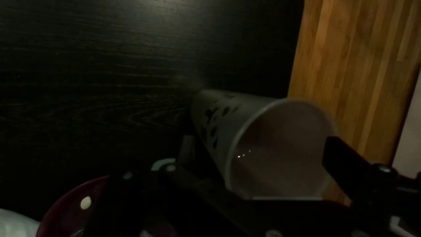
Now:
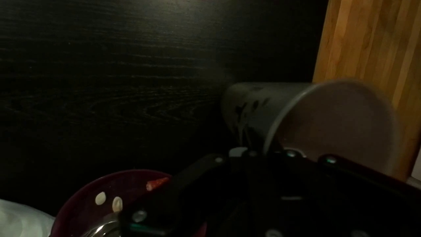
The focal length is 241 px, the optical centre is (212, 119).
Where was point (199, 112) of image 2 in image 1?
[182, 119]
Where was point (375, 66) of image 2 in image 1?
[353, 75]
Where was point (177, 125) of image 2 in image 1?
[161, 131]
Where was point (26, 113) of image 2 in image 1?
[13, 120]
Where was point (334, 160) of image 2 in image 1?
on the gripper
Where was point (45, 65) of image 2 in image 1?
[33, 74]
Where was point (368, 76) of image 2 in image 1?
[347, 84]
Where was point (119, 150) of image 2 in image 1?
[105, 155]
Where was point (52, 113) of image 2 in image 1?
[39, 120]
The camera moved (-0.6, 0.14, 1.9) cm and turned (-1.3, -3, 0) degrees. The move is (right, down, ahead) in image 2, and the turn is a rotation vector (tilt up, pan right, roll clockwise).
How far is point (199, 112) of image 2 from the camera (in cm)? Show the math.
In image 1: (182, 119)
Lens distortion: small
Without the rotation = (182, 119) rotated by (1.3, 3, 0) degrees = (195, 114)
Shift in x = 195 − 199 = -4 px, too small to triangulate
Depth by eye ≈ 30.6 cm
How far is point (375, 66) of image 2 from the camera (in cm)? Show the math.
In image 1: (353, 75)
Lens distortion: small
Without the rotation = (353, 75) rotated by (1.3, 3, 0) degrees = (371, 68)
Shift in x = 371 − 375 = -4 px, too small to triangulate
Depth by eye ≈ 129.4 cm
